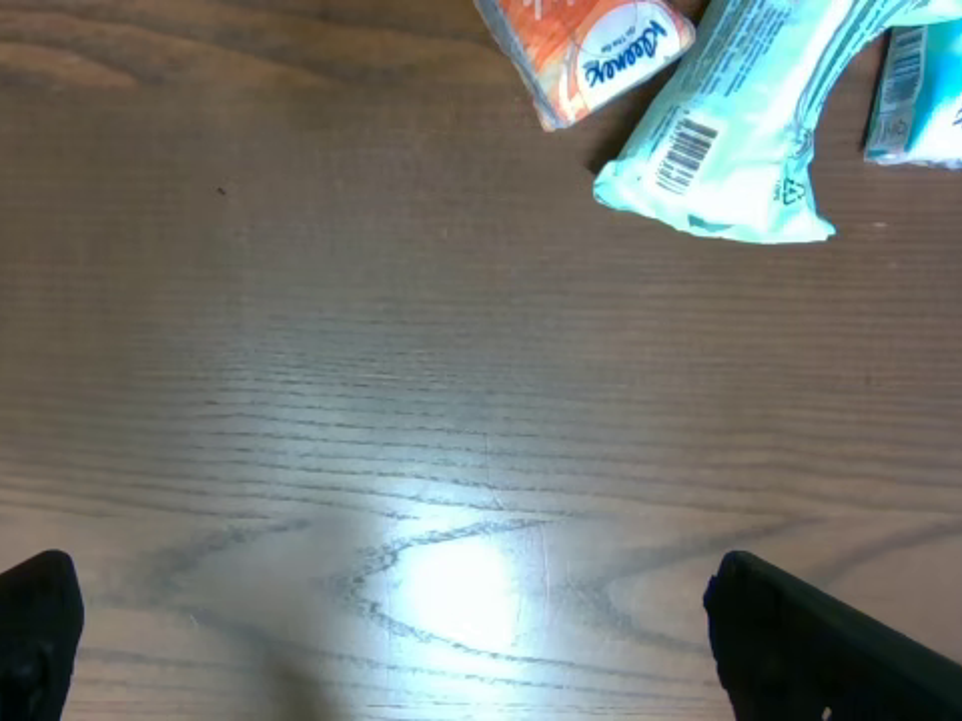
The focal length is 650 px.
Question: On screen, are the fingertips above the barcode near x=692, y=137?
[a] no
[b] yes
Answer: a

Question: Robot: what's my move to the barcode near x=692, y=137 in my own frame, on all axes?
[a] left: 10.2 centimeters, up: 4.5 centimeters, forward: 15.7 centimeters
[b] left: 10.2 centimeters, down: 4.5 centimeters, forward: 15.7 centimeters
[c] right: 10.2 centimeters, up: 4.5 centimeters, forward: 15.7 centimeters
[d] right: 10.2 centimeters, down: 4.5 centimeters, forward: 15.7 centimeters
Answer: c

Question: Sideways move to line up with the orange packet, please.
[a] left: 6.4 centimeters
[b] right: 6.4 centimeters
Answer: b

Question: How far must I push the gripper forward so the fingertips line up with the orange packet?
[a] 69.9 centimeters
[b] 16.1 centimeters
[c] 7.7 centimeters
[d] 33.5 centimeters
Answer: b

